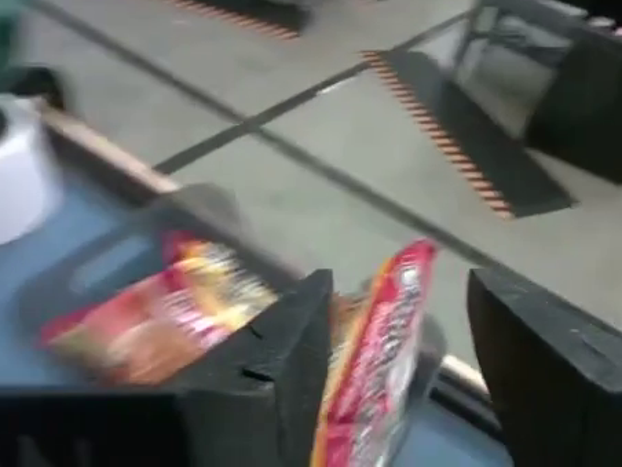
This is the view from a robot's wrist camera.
Q: What's the left/right, up/down, in/out move that gets the jaws onto the packet @ (376, 327)? Spell it out.
A: one centimetre left, six centimetres down, seven centimetres forward
